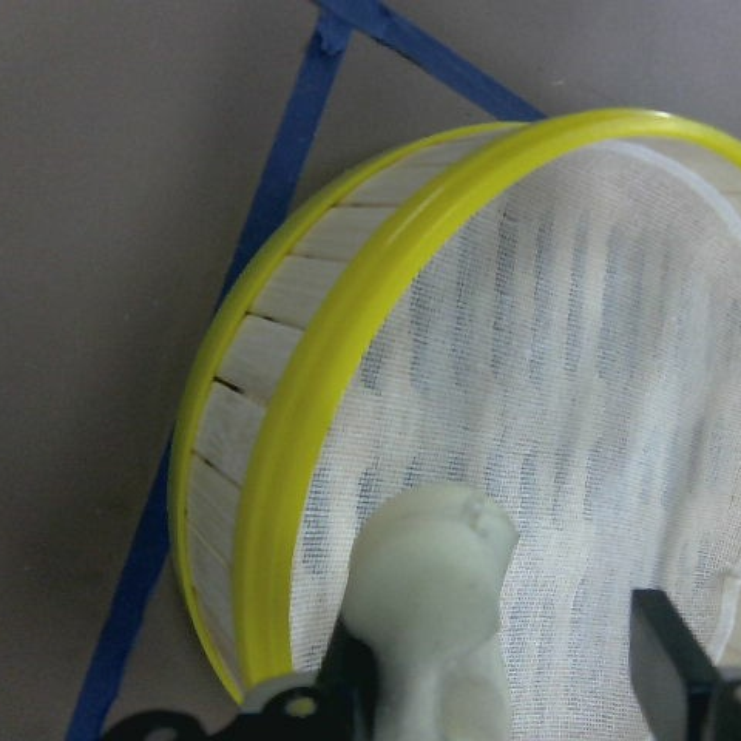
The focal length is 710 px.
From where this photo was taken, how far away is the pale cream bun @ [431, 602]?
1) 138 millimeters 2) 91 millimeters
1) 138 millimeters
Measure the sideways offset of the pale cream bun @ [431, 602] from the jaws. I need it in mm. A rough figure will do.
Left by 16 millimeters
